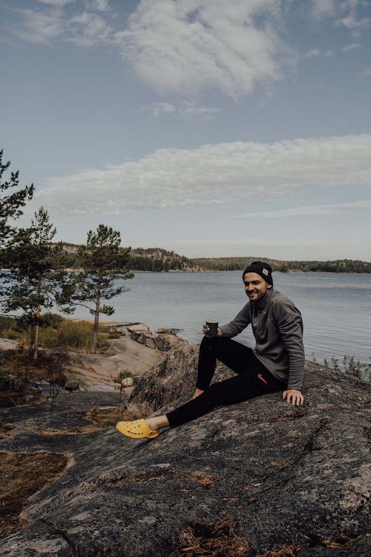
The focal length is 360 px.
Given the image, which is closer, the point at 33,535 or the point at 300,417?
the point at 33,535

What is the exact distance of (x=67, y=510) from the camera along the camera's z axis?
8.86 ft

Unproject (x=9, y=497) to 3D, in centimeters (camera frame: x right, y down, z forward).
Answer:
(-222, 275, 458)

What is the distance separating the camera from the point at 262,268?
4586mm

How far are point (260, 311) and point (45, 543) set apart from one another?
3.30 m

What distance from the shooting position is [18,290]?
1423cm

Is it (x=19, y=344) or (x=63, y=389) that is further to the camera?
(x=19, y=344)

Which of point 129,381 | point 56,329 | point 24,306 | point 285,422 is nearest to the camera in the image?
point 285,422

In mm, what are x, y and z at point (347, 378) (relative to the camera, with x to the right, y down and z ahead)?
(2486, 1529, 5570)

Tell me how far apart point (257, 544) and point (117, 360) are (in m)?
21.2

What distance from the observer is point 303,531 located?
7.25 feet

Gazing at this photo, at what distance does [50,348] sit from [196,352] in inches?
690

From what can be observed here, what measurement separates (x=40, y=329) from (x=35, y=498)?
799 inches

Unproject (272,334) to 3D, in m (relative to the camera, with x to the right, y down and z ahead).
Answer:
(1.08, 0.70, 4.50)

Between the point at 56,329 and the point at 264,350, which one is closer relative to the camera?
the point at 264,350

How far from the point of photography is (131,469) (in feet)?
11.7

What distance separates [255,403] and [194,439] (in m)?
0.95

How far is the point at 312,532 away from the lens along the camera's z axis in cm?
220

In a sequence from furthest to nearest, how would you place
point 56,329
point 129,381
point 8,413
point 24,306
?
point 56,329, point 129,381, point 24,306, point 8,413

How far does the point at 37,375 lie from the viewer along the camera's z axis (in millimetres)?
16266

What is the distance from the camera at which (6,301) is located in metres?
13.8

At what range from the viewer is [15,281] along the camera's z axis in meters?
15.1

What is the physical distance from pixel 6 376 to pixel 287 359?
11.6m
